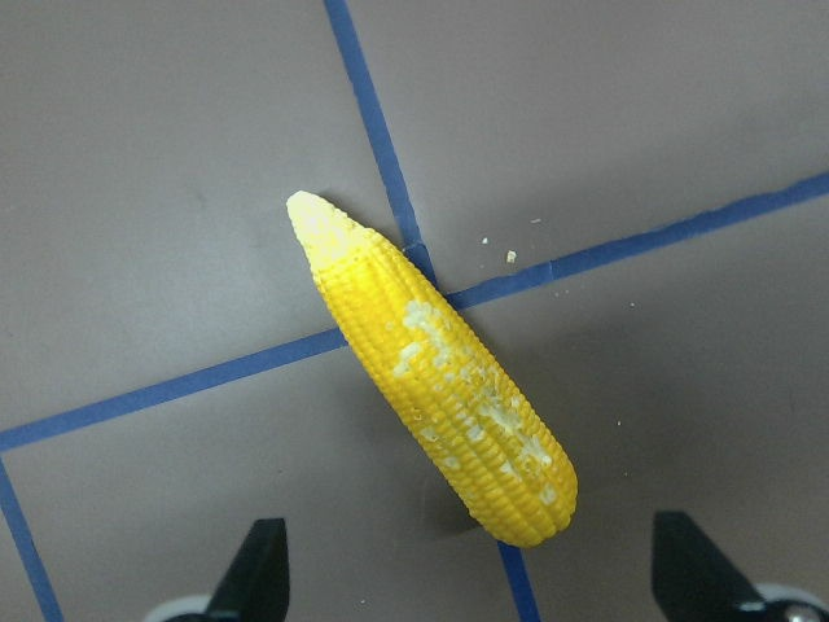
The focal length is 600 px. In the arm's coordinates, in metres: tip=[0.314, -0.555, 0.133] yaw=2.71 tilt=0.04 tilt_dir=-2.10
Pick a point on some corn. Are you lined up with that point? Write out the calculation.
Corn: pixel (447, 388)
Where the gripper would land: (448, 436)
Offset right in the image ≈ 0.001 m
Offset up in the image ≈ 0.020 m
Image right, in the arm's axes = (cos(yaw), sin(yaw)) = (cos(2.71), sin(2.71)) = (-0.908, 0.418)
Image up, in the arm's axes = (-sin(yaw), cos(yaw)) = (-0.418, -0.908)
Move = offset right * image right + offset up * image up = 0.001 * (-0.908, 0.418) + 0.020 * (-0.418, -0.908) = (-0.009, -0.018) m
Goal = tip + move = (0.314, -0.555) + (-0.009, -0.018) = (0.305, -0.573) m
Length of the move = sqrt((-0.009)^2 + (-0.018)^2) = 0.02012 m
Lined up (within 0.02 m)? 0.02012 >= 0.02, so no
